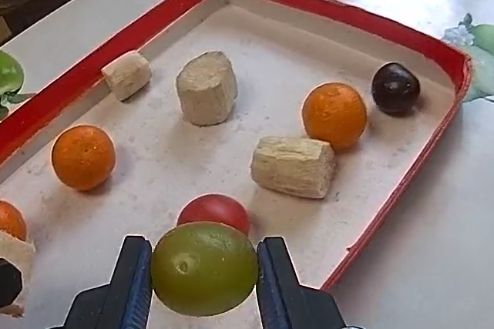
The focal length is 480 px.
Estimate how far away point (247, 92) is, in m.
0.29
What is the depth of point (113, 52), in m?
0.31
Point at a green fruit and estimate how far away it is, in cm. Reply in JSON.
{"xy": [203, 270], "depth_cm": 11.3}
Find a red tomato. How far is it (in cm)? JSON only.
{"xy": [216, 208], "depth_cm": 20.7}
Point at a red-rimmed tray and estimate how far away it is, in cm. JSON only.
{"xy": [284, 38], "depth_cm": 31.8}
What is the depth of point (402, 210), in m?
0.21
